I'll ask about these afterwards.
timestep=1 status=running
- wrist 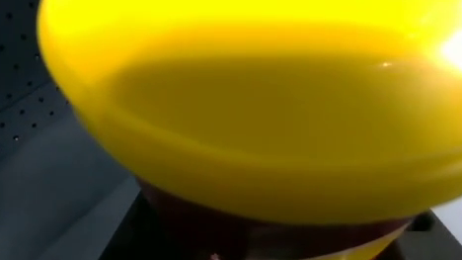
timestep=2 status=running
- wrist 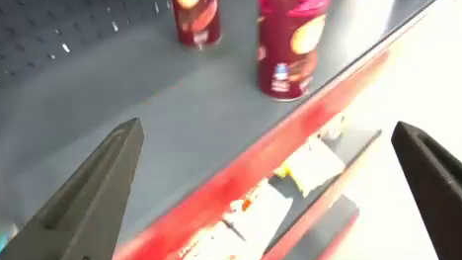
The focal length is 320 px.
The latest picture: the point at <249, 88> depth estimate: 40.8cm
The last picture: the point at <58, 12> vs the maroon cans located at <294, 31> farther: the point at <58, 12>
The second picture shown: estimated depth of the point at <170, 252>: 30.1cm
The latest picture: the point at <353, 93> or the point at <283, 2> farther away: the point at <353, 93>
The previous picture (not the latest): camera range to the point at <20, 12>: 36.8cm
